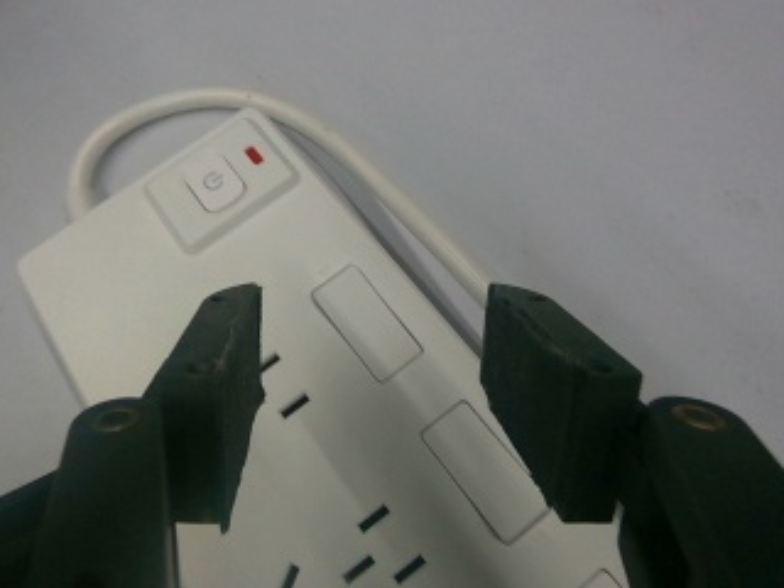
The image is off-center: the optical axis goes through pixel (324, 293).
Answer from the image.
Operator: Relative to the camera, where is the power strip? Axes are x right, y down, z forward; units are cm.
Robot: (1.4, 4.5, 11.7)
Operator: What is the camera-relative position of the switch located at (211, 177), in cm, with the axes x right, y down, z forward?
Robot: (-3.1, -3.2, 14.7)
